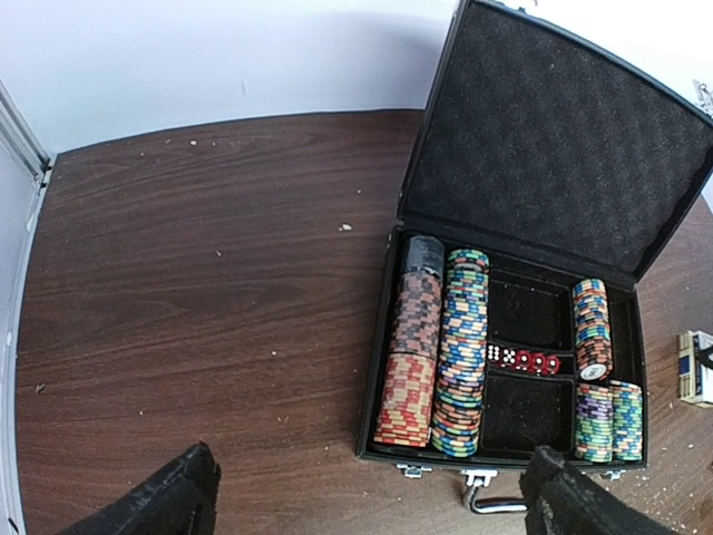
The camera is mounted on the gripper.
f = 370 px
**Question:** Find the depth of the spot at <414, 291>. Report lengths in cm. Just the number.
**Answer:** 30.4

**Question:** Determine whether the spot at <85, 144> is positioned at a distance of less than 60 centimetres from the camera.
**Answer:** yep

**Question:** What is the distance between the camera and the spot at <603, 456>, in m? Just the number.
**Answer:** 0.263

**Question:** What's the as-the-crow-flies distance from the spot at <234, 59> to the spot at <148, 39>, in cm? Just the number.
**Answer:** 10.0

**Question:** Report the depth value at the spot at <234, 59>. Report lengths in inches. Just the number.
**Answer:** 13.8

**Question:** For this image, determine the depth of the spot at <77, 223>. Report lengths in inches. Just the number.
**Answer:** 12.9

